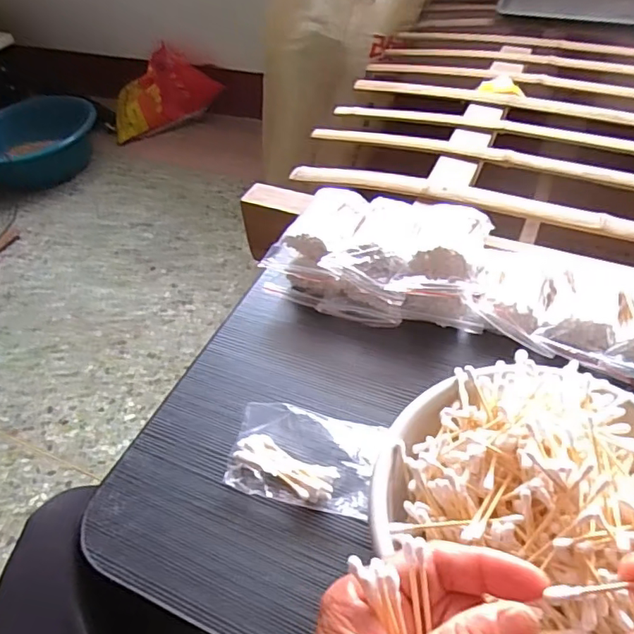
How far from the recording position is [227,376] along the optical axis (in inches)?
18.10

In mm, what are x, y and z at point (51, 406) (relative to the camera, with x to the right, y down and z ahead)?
(-524, 177, 1063)

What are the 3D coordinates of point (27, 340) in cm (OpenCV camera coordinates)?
(-64.8, 5.4, 120.5)

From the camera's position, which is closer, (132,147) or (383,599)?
(383,599)

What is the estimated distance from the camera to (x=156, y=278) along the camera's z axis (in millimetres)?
1286

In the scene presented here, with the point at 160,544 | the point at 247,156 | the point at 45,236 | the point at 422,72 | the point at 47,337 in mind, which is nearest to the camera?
the point at 160,544

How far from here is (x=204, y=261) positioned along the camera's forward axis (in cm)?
133.2

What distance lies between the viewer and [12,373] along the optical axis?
113.6 cm

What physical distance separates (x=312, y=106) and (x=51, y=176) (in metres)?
0.926

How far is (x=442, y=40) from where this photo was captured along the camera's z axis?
40.12 inches

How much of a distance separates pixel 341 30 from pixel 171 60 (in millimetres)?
840

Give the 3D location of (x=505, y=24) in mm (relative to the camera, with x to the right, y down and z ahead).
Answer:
(343, -534, 980)

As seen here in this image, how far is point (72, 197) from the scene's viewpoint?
5.136ft

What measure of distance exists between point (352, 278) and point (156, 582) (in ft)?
0.859

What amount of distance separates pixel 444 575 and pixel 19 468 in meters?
0.972

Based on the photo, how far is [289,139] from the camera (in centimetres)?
121.9

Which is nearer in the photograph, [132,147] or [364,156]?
[364,156]

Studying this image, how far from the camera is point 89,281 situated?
1306 millimetres

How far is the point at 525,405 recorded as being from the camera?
314 millimetres

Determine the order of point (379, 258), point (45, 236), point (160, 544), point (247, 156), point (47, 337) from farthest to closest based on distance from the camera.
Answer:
point (247, 156) → point (45, 236) → point (47, 337) → point (379, 258) → point (160, 544)

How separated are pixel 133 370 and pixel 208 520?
80.9cm
